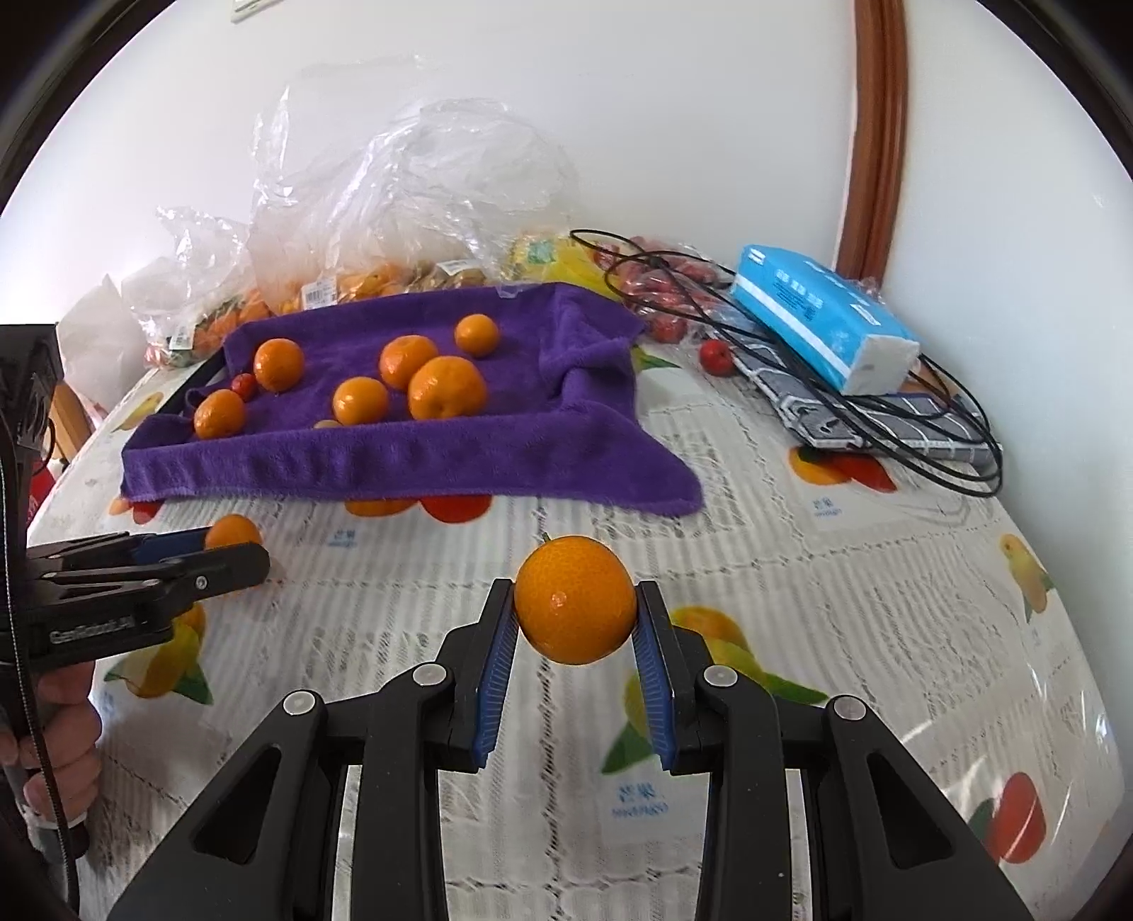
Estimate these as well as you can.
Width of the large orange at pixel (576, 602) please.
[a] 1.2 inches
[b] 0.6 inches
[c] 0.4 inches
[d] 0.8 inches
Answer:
[a] 1.2 inches
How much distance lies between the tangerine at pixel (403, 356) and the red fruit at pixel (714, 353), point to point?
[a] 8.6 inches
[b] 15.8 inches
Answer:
[a] 8.6 inches
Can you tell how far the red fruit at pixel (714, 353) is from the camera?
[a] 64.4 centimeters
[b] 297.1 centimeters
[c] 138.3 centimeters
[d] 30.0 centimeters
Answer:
[d] 30.0 centimeters
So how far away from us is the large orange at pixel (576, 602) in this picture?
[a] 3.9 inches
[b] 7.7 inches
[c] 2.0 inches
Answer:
[a] 3.9 inches
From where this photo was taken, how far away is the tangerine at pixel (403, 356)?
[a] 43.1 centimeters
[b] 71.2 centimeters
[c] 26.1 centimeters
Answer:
[c] 26.1 centimeters
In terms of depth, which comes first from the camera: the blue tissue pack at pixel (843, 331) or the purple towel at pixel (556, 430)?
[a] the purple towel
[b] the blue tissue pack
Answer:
[a] the purple towel
